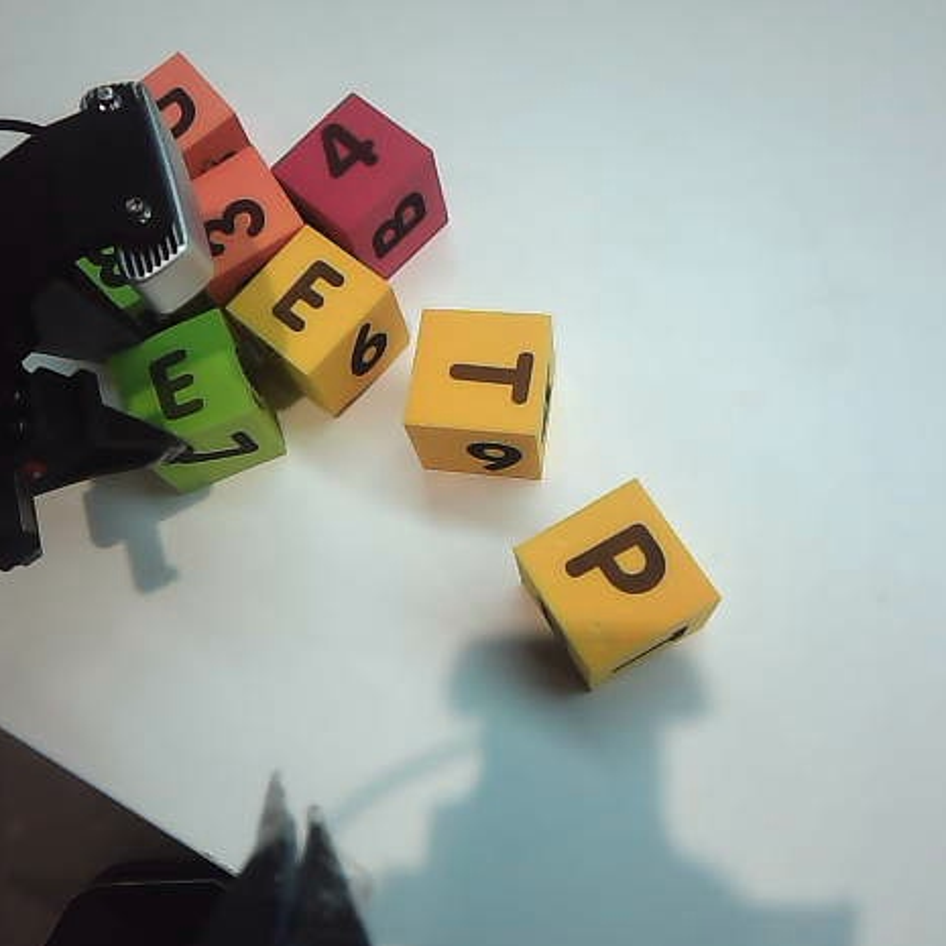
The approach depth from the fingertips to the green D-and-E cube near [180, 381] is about 27.8 cm.
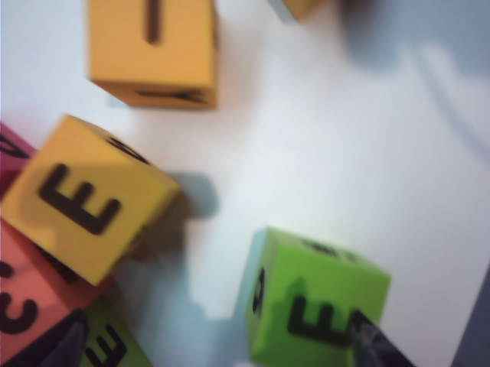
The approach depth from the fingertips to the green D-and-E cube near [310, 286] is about 4.4 cm.
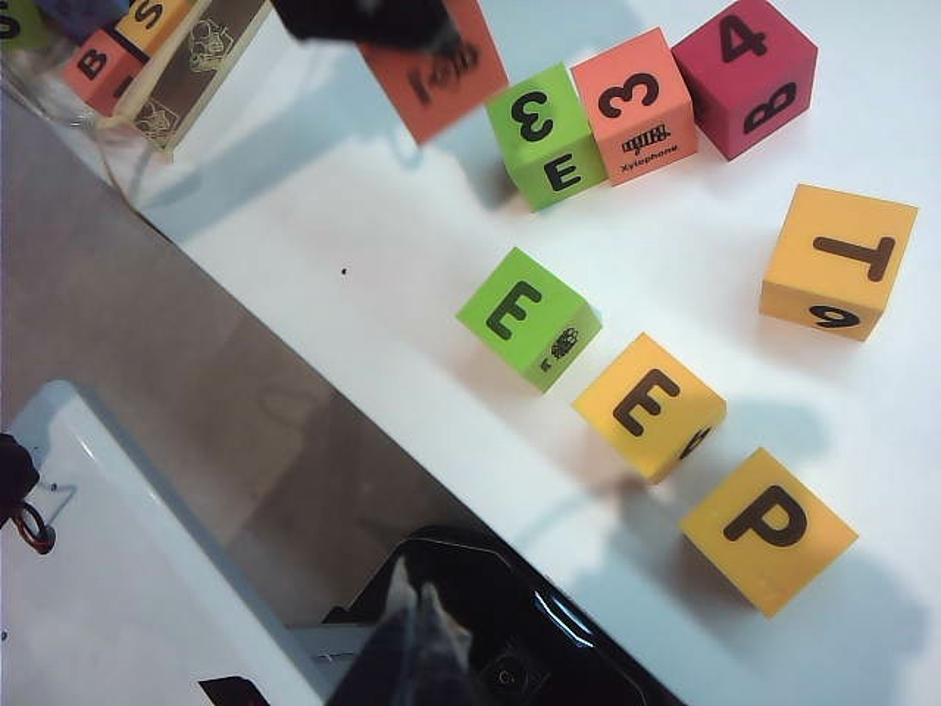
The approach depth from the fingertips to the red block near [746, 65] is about 29.8 cm.
